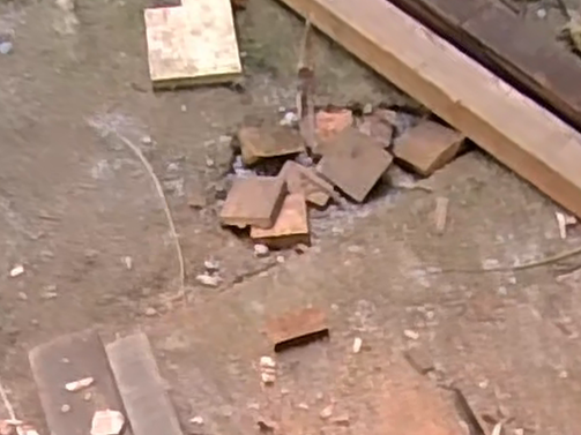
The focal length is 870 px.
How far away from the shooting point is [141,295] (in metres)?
0.828

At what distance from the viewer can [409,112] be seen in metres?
0.978

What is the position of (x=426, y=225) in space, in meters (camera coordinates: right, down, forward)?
(0.135, 0.008, 0.875)

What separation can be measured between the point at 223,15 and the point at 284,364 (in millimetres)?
431

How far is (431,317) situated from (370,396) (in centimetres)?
10.0

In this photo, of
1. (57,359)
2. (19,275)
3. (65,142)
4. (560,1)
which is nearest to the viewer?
(57,359)

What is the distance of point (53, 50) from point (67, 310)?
32.8cm

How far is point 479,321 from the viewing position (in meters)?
0.818

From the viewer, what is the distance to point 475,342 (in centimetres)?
80.6

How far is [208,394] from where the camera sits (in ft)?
2.523

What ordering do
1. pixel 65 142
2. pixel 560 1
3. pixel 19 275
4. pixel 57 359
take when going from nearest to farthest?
pixel 57 359, pixel 19 275, pixel 65 142, pixel 560 1

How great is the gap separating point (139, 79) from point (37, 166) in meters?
0.156

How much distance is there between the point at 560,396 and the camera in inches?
30.62

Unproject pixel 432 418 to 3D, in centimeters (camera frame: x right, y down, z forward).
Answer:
(12.4, 17.6, 76.0)

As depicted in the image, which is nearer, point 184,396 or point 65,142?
point 184,396

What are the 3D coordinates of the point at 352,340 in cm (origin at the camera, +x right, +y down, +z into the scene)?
(5.8, 11.4, 80.6)

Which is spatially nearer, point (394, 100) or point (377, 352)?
point (377, 352)

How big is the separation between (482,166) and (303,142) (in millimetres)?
192

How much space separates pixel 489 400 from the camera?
2.520 feet

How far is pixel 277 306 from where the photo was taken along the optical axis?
2.698 ft

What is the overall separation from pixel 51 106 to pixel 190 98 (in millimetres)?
148

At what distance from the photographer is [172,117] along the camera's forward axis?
94.4cm
